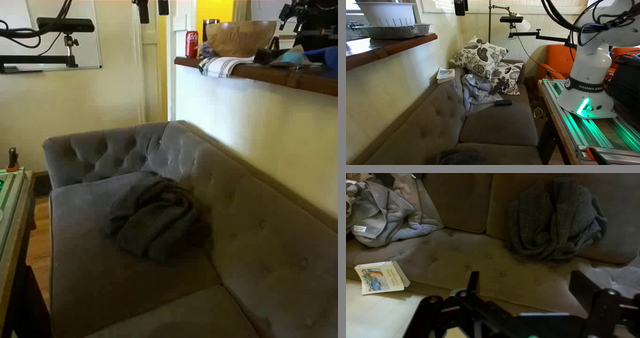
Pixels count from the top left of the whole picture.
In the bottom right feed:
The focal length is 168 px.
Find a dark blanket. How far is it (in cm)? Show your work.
Pixel: (556, 221)
Endpoints: (507, 221), (604, 216)
Span in the image = √((604 − 507)² + (221 − 216)²) = 97 px
Physical span ≈ 40.7 cm
Depth = focal length × physical span ÷ span in the image = 168 × 40.7 ÷ 97 = 70.5 cm
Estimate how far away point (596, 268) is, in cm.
83.8
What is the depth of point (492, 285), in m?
0.726
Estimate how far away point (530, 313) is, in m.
0.717
